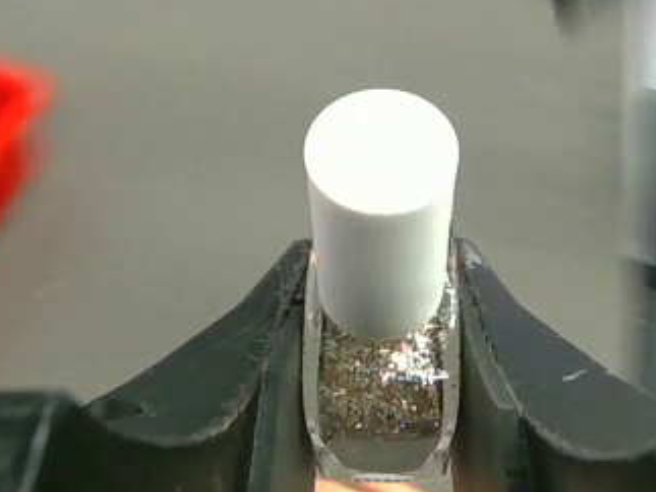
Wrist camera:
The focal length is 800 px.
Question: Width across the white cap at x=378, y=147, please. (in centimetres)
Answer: 1.5 centimeters

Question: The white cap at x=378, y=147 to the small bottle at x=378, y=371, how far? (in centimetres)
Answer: 3.4 centimeters

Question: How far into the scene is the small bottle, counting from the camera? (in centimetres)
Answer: 10.1 centimeters

